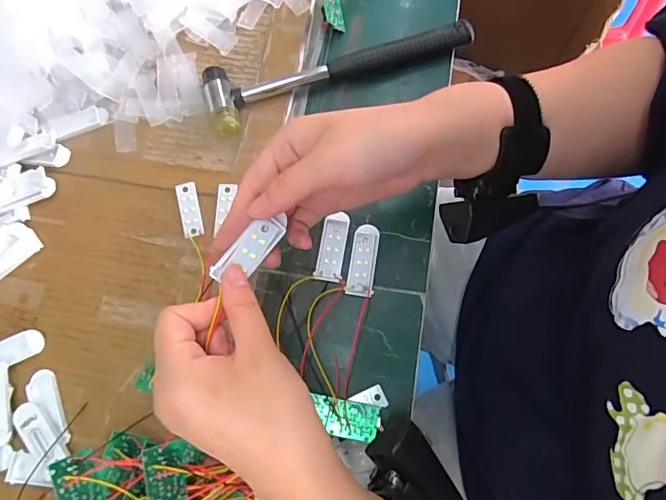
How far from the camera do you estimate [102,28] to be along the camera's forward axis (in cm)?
40.7

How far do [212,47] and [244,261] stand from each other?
249 mm

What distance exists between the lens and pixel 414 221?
369mm

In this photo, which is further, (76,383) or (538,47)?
(538,47)

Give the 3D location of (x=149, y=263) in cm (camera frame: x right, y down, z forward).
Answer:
(-14.9, 1.1, 37.2)

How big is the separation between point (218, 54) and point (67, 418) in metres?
0.33

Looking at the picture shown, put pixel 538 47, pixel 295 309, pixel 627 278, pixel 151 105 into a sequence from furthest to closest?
pixel 538 47 > pixel 151 105 > pixel 295 309 > pixel 627 278

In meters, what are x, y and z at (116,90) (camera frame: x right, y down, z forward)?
(-0.191, -0.141, 0.403)

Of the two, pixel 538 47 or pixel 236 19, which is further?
pixel 538 47

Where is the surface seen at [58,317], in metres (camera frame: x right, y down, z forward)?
(-0.217, 0.054, 0.362)

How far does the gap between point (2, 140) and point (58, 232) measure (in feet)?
0.30

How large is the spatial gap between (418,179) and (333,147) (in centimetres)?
6.5

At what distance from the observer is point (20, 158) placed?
1.280 ft

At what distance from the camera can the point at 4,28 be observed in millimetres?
380

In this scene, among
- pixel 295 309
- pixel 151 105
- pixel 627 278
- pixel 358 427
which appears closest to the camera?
pixel 627 278

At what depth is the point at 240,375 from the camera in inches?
9.06

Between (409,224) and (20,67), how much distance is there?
353 mm

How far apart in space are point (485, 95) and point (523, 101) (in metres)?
0.03

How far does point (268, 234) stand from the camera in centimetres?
28.3

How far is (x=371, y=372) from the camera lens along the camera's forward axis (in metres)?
0.34

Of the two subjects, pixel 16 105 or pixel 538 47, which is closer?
pixel 16 105

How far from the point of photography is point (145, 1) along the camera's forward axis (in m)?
0.41

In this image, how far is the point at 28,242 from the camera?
372 millimetres
